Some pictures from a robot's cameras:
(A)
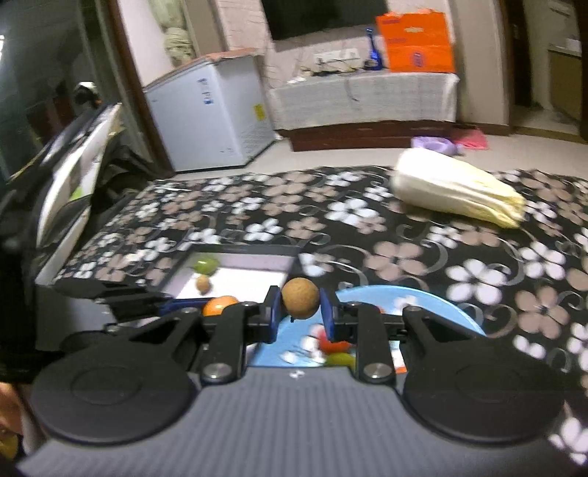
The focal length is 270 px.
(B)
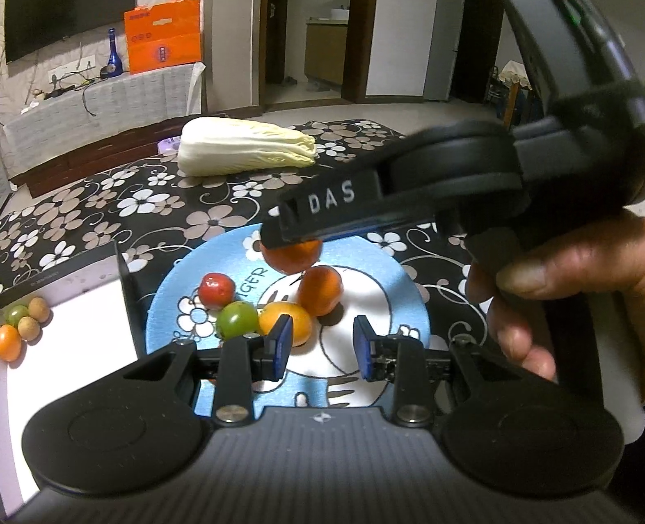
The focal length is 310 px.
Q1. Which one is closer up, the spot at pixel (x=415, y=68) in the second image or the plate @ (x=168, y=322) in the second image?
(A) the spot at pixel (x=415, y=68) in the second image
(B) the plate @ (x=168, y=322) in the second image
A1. B

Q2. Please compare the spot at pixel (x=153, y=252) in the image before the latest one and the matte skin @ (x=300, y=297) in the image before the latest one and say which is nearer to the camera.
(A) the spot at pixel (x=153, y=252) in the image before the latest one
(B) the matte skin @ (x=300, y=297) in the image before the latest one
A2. B

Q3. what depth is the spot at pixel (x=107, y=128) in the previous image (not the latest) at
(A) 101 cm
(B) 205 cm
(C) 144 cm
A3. A

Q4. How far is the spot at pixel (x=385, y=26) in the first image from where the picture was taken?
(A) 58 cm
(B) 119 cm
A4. B

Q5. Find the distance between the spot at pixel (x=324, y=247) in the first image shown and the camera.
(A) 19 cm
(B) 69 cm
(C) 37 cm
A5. C

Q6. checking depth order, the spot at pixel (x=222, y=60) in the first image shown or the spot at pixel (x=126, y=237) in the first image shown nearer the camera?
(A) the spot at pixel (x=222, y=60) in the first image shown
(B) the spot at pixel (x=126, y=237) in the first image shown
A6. B

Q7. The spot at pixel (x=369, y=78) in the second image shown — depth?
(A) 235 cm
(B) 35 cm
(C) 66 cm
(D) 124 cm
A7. A

